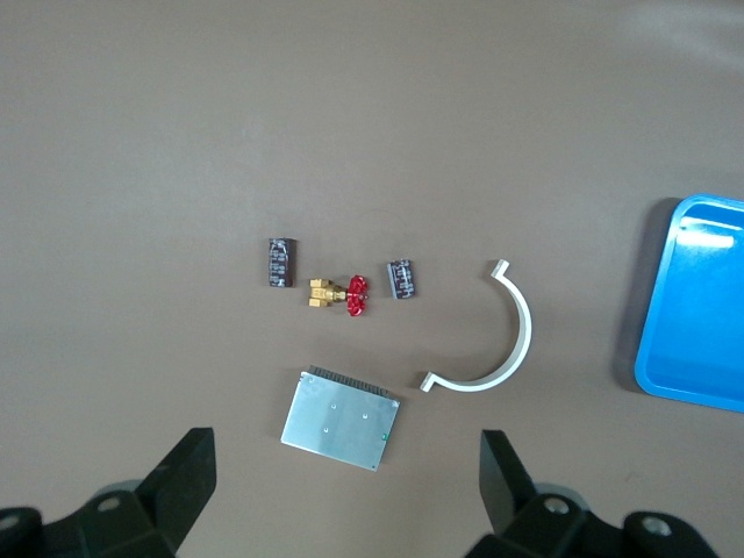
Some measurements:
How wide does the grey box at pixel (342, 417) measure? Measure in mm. 130
